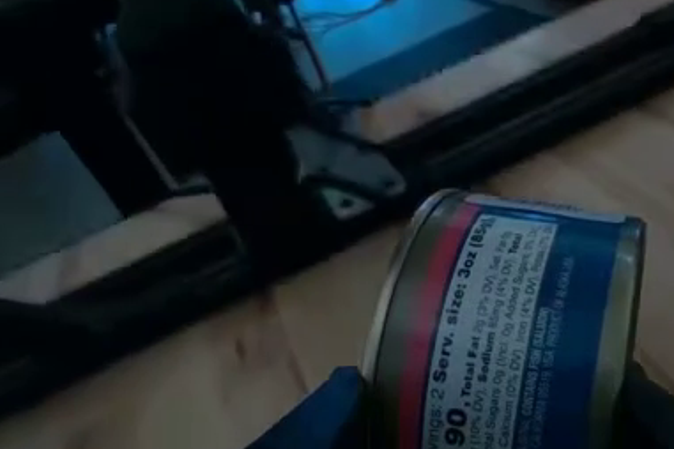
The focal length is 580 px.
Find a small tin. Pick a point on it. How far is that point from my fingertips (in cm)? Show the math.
Where the fingertips would meet: pixel (472, 388), depth ≈ 10.9 cm
Small tin: pixel (503, 386), depth ≈ 9.1 cm
Forward = object depth − fingertip depth = 9.1 − 10.9 = -1.8 cm
Right of the fingertips ≈ 0.3 cm
Down from the fingertips ≈ -0.3 cm
Distance = √(forward² + right² + down²) = √((-1.8)² + 0.3² + (-0.3)²) = 1.8 cm
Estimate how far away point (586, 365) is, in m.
0.09
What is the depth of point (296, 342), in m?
0.33
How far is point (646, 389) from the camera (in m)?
0.09
